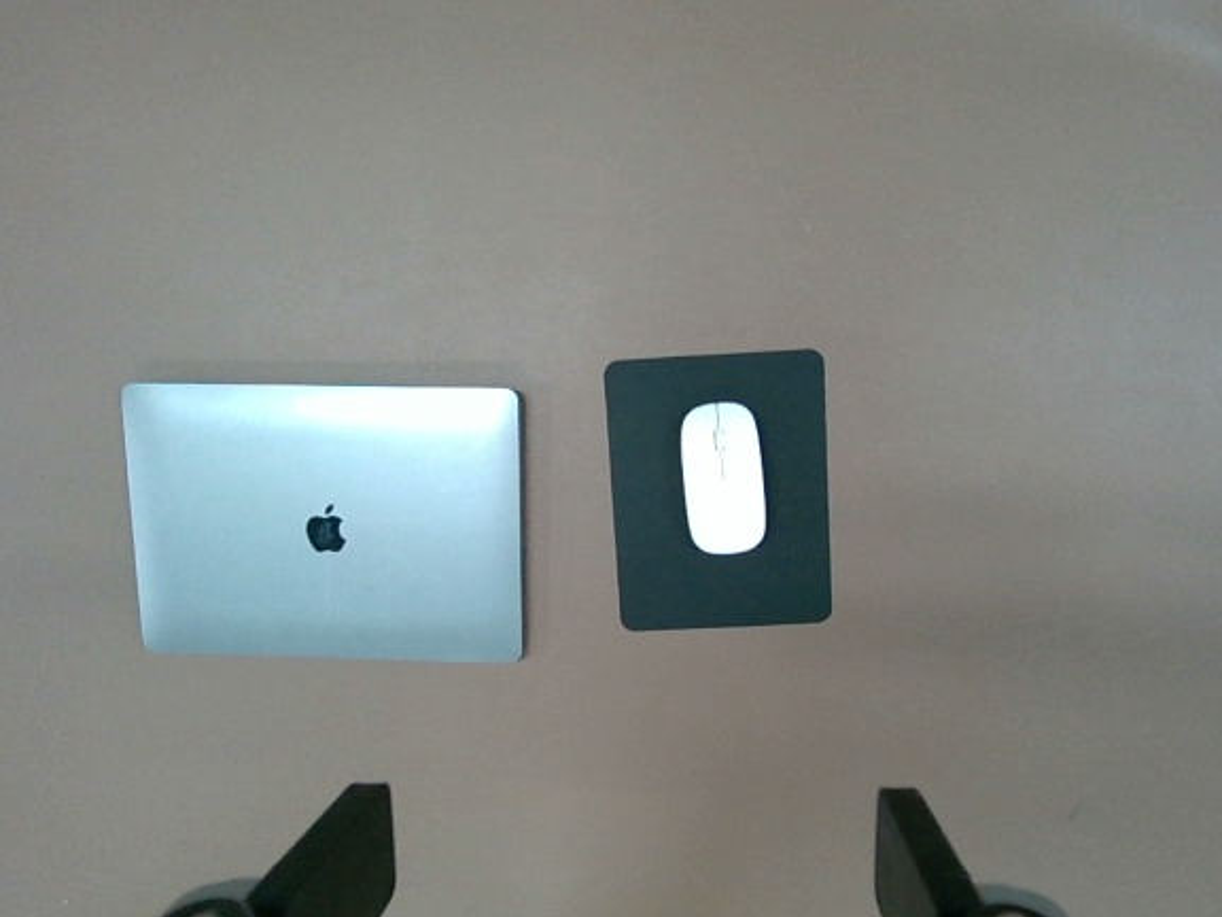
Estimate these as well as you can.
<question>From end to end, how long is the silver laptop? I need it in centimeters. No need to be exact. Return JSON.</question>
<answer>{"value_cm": 30}</answer>
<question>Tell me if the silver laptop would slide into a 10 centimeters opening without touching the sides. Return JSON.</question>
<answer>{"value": false}</answer>
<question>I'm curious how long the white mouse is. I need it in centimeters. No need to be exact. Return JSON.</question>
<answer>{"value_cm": 11}</answer>
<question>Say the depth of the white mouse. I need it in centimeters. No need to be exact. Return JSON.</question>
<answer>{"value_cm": 60}</answer>
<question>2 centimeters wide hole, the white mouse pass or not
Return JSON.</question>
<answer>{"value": false}</answer>
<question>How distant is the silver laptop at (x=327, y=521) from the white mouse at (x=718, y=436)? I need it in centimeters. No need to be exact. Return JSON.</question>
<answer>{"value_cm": 31}</answer>
